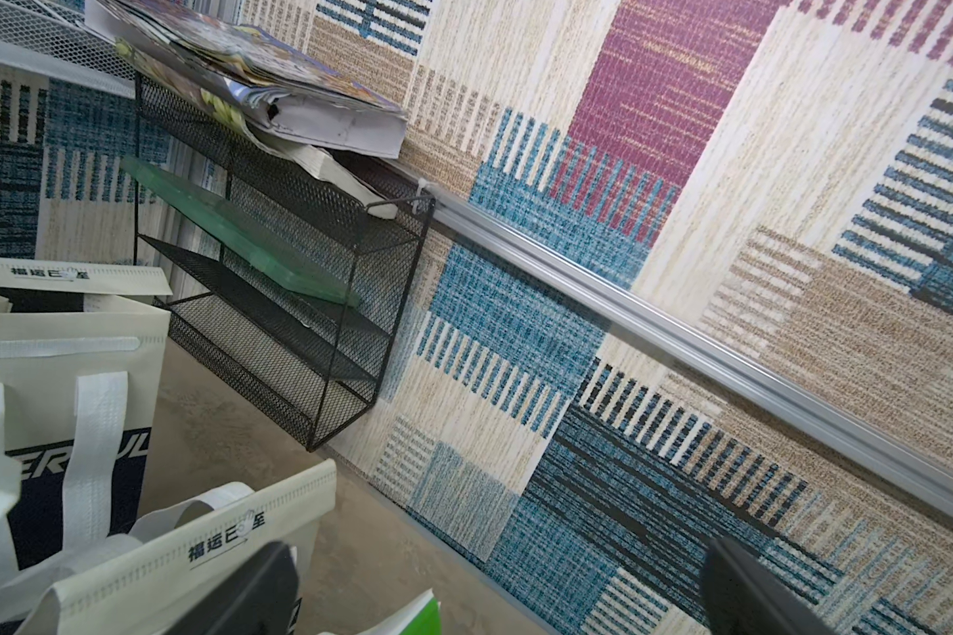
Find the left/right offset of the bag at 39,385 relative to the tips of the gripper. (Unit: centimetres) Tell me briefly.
Estimate: 27.5 cm to the left.

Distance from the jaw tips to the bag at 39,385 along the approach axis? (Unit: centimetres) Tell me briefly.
Around 15.5 cm to go.

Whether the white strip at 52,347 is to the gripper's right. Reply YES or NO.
NO

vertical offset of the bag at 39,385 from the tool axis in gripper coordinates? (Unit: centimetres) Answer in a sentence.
The up/down offset of the bag at 39,385 from the tool axis, in the gripper's own frame, is 6.2 cm down.

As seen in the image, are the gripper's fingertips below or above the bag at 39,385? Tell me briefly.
In the image, the gripper's fingertips are below the bag at 39,385.

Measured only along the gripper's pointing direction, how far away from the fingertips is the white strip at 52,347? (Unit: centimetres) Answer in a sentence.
It's 16.2 cm.

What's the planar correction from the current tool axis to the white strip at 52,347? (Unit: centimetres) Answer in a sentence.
It's 26.5 cm to the left and 4.2 cm down in the gripper's frame.

